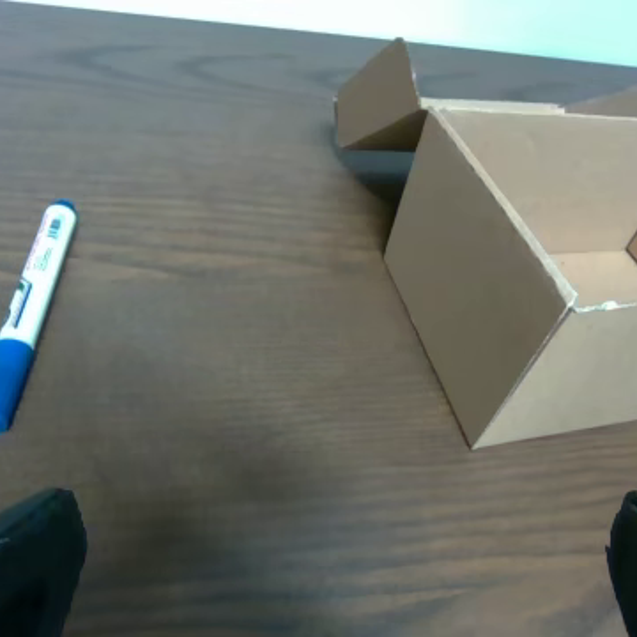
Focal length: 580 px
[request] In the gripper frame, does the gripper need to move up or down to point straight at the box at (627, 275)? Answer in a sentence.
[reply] In gripper coordinates, pointing straight at the box at (627, 275) requires the gripper to move down.
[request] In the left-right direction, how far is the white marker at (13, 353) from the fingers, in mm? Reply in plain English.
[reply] 138 mm left to line up with the white marker at (13, 353).
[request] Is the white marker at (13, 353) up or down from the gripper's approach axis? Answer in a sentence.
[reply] In the tool frame, the vertical direction toward the white marker at (13, 353) is down.
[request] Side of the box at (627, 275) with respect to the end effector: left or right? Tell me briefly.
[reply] Right.
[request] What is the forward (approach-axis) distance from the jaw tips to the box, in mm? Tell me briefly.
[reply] 290 mm from the fingertips.
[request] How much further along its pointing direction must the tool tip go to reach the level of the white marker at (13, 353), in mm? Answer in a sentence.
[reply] It's 140 mm.
